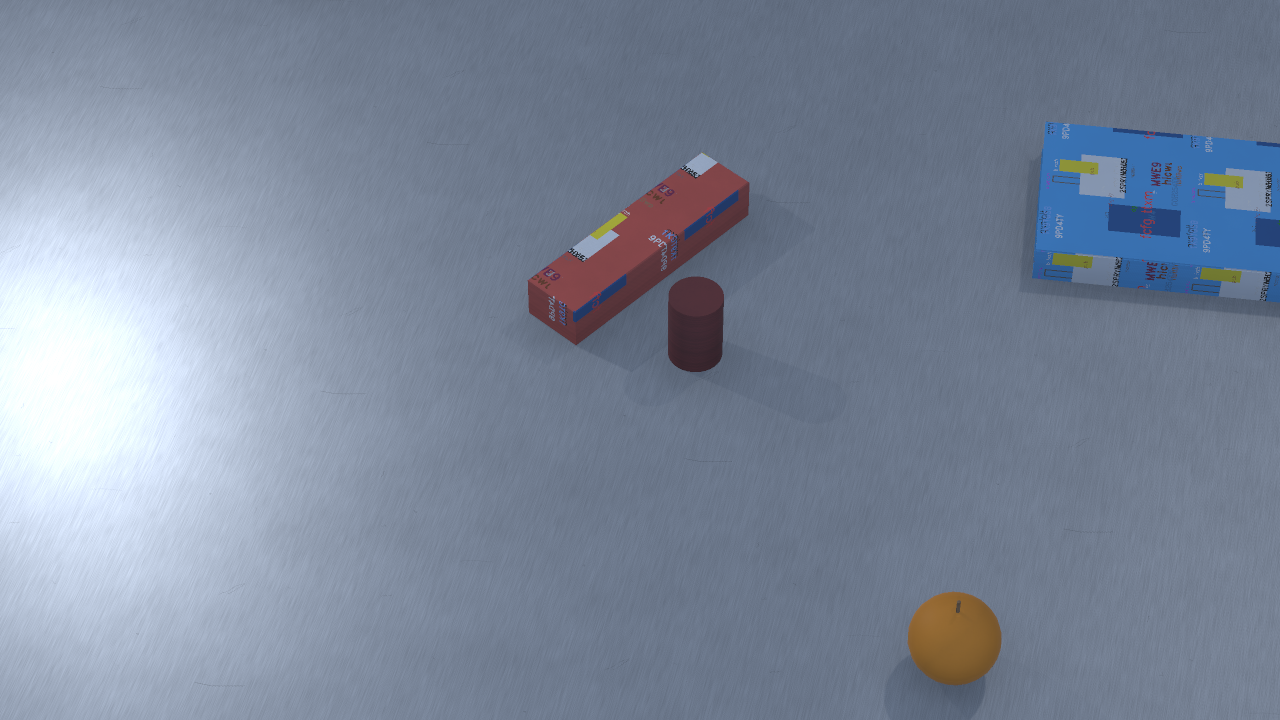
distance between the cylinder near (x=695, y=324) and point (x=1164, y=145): 0.41 metres.
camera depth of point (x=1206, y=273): 2.26 metres.
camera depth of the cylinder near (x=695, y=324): 2.18 metres.
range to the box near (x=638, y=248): 2.26 metres.
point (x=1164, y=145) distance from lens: 2.34 metres.
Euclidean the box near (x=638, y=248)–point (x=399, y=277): 0.18 metres.
